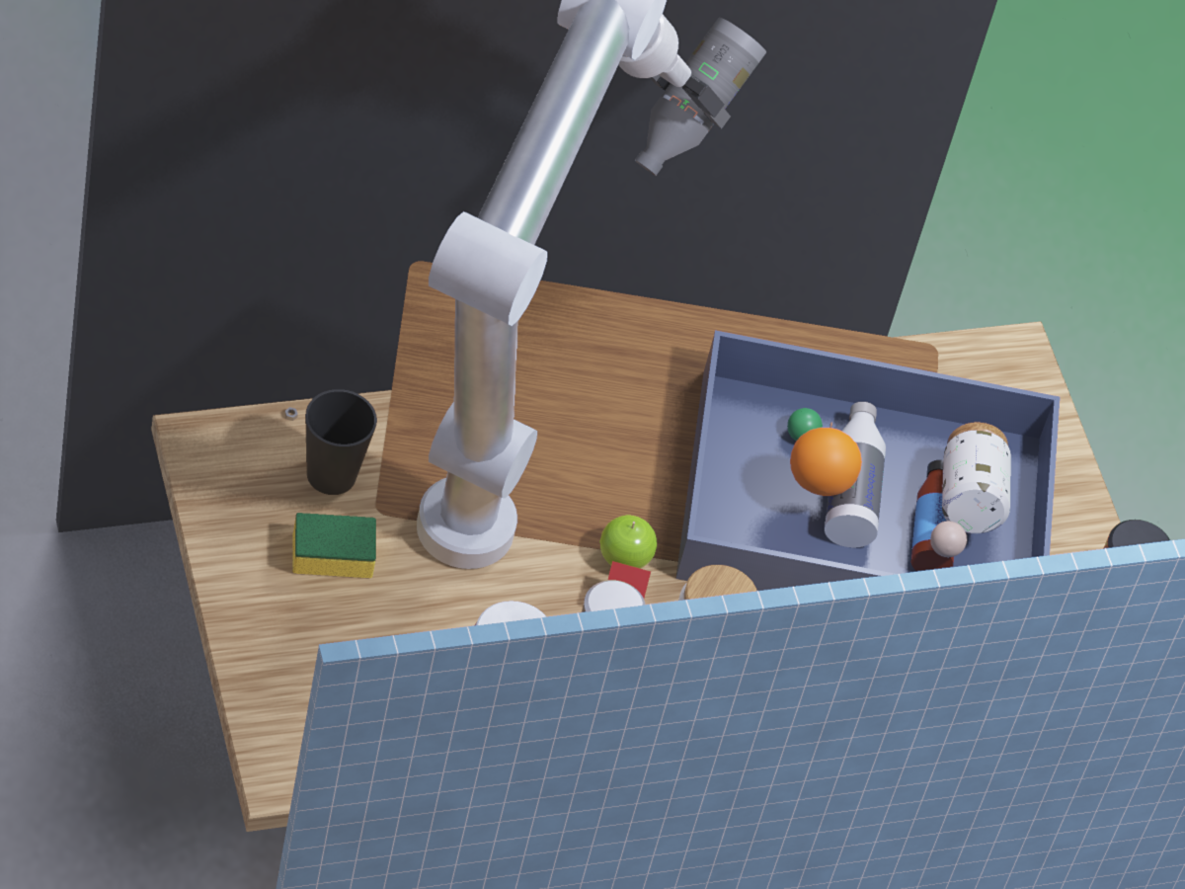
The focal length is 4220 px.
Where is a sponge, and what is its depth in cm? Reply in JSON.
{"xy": [334, 545], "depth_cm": 456.2}
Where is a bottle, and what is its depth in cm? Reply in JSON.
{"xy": [865, 494], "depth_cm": 468.6}
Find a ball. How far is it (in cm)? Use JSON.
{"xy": [948, 538], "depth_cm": 463.5}
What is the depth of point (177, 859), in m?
5.14
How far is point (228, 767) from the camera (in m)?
5.23
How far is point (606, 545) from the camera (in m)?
4.62
